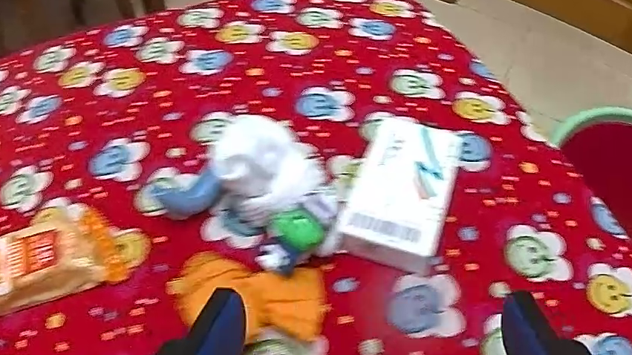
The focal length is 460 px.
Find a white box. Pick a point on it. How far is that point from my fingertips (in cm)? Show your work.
Where the fingertips would meet: pixel (378, 296), depth ≈ 13.1 cm
White box: pixel (393, 213), depth ≈ 23.0 cm
Forward = object depth - fingertip depth = 23.0 - 13.1 = 9.9 cm
Right of the fingertips ≈ 0.8 cm
Down from the fingertips ≈ -1.6 cm
Total distance = √(forward² + right² + down²) = √(9.9² + 0.8² + (-1.6)²) = 10.1 cm
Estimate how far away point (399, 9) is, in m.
0.423
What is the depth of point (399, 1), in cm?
43.3
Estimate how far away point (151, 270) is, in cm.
21.1
